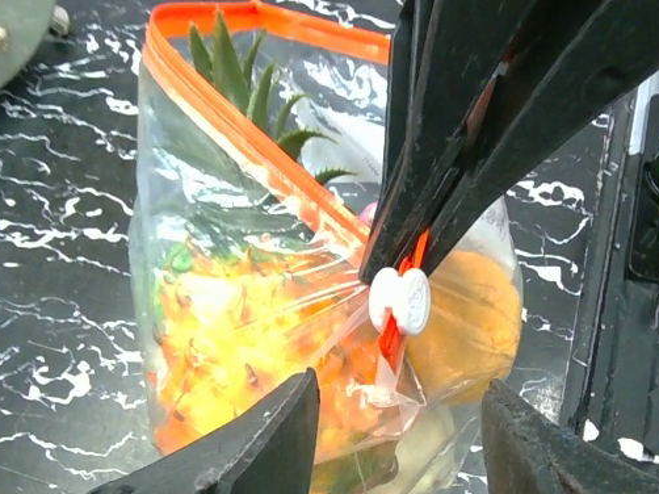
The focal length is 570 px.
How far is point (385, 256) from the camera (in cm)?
14.5
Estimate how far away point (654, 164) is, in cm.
44.7
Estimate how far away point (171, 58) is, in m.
0.188
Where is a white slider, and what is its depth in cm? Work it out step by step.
Position in the image: (397, 292)
Opposite edges: (369, 301), (429, 301)
Apparent size = 429 - 369 = 60 px
Actual size ≈ 1.4 cm
Distance from the camera = focal length * actual size / apparent size = 570 * 1.4 / 60 = 13.3 cm
